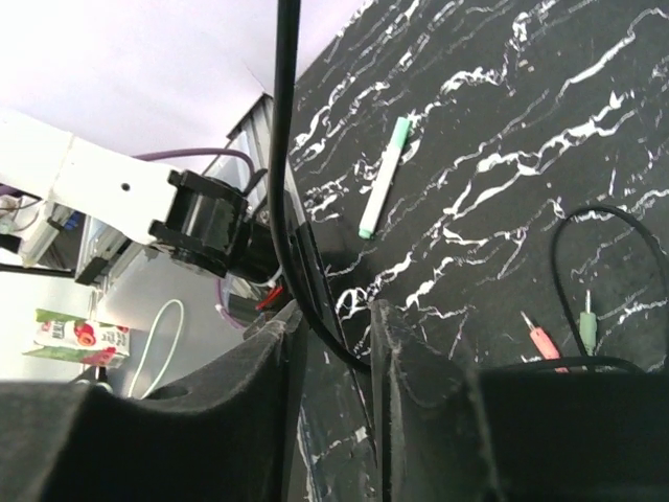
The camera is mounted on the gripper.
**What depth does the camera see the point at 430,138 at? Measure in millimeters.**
414

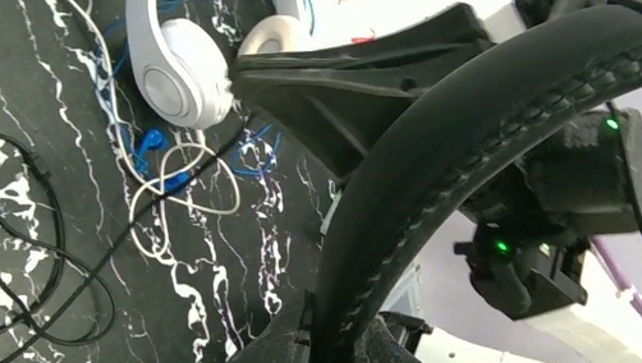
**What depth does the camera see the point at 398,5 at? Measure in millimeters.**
641

